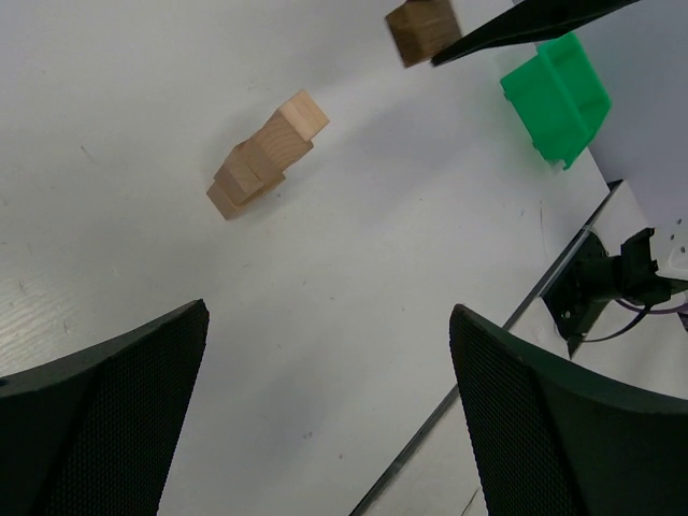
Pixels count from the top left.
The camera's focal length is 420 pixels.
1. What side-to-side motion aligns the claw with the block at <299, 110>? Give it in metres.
Left 0.027 metres.
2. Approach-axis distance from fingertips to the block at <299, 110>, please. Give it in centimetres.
About 18.5 centimetres.
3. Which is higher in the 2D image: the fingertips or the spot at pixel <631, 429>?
The fingertips.
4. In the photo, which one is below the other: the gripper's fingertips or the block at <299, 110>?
The gripper's fingertips.
